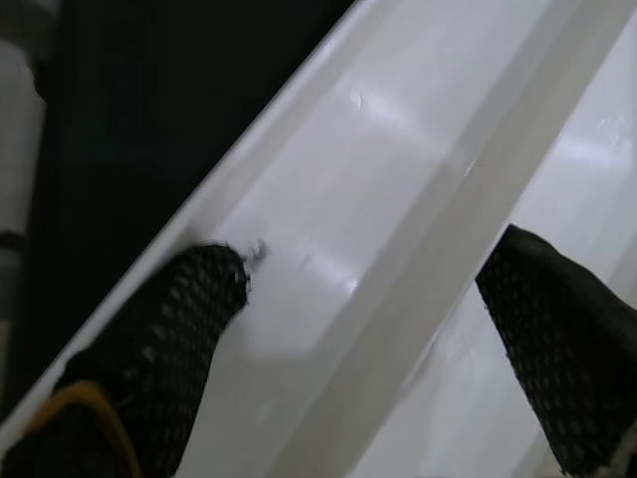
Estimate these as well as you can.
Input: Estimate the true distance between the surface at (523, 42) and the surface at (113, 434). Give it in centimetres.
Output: 17.0 cm.
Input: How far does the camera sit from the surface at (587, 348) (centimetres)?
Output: 6.3 cm.
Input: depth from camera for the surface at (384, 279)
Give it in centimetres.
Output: 12.8 cm.
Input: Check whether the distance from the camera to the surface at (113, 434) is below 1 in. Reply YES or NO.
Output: NO.
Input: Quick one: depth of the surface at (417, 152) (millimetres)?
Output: 136 mm.
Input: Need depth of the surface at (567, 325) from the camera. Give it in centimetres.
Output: 6.7 cm.
